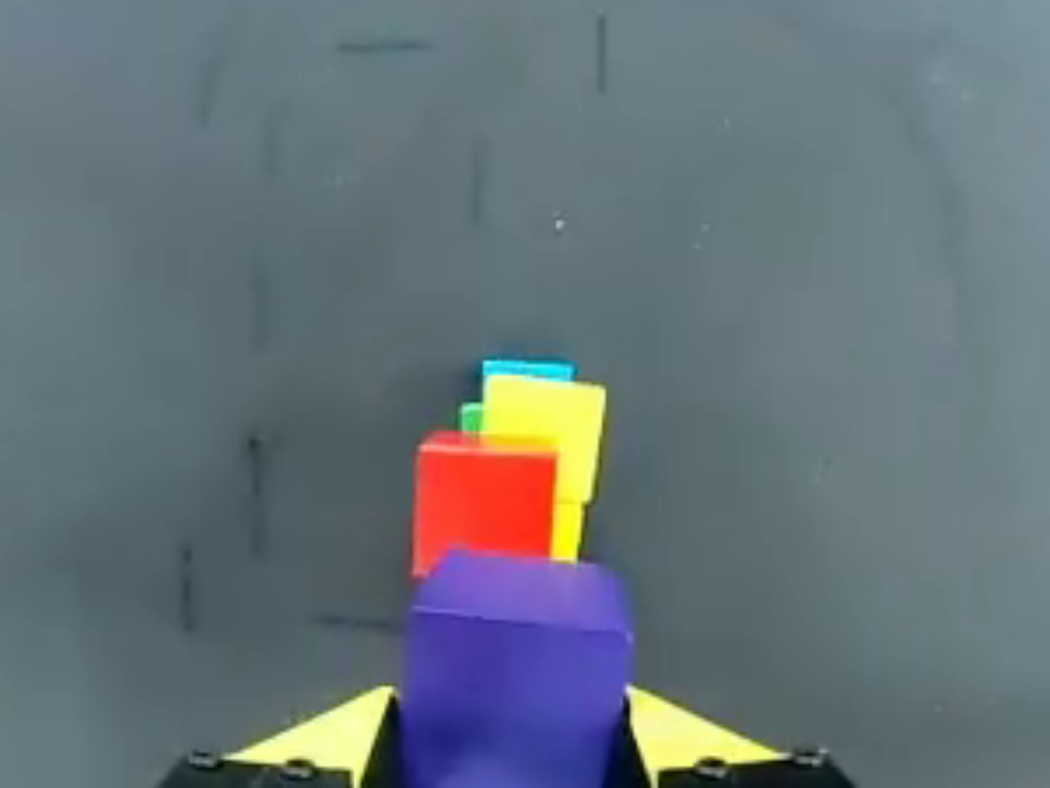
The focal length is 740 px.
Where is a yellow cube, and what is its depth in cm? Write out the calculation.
Pixel: (551, 411)
Edge pixels: (486, 433), (597, 446)
Apparent size = √((597 − 486)² + (446 − 433)²) = 112 px
True size ≈ 2.9 cm
Distance from the camera = focal length × true size / apparent size = 740 × 2.9 / 112 = 19.2 cm
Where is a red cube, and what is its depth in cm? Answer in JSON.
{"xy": [481, 488], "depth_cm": 17.3}
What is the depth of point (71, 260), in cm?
28.1
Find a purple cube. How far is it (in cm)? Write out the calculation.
Pixel: (519, 646)
Edge pixels: (406, 668), (625, 694)
Apparent size = √((625 − 406)² + (694 − 668)²) = 221 px
True size ≈ 3.0 cm
Distance from the camera = focal length × true size / apparent size = 740 × 3.0 / 221 = 10.0 cm
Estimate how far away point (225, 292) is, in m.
0.28
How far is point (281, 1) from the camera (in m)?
0.27
